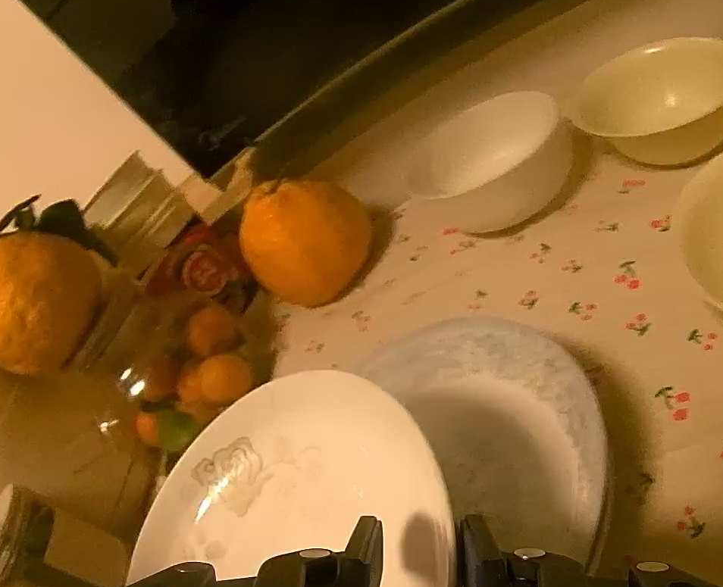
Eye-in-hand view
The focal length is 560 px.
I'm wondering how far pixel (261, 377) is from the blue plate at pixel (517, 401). About 216 millimetres.
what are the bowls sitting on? The bowls are sitting on a patterned tablecloth.
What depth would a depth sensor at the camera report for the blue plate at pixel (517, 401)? About 229 millimetres.
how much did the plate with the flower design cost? I can't tell what the plate cost from a photo.
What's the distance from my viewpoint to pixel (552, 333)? About 263 millimetres.
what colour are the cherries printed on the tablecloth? The printed cherries are red.
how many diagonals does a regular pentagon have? A regular pentagon has five diagonals.
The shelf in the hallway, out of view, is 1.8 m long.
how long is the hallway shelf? The hallway shelf is 1.8 m long.
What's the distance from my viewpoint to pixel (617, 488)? About 189 millimetres.
